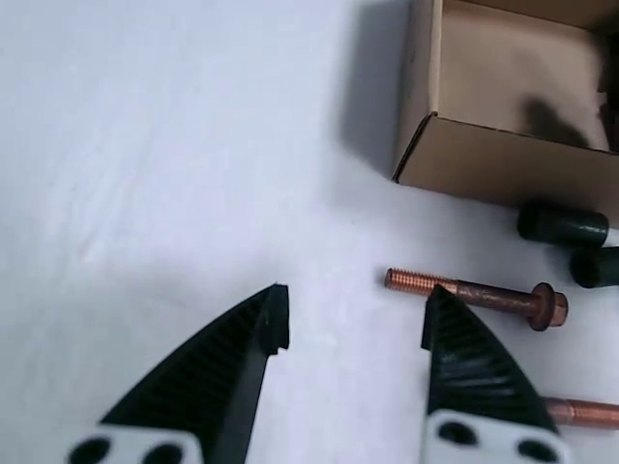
Let me know the depth of the loose copper bolt at pixel [474, 295]. (in inches)
7.3
Let me know the depth of the surface at [163, 324]. (in inches)
7.0
Let me know the depth of the surface at [587, 449]. (in inches)
6.8
Let me know the depth of the surface at [355, 364]. (in inches)
7.0
Let me know the depth of the surface at [515, 402]. (in inches)
3.3
Let me know the depth of the surface at [392, 18]. (in inches)
11.0
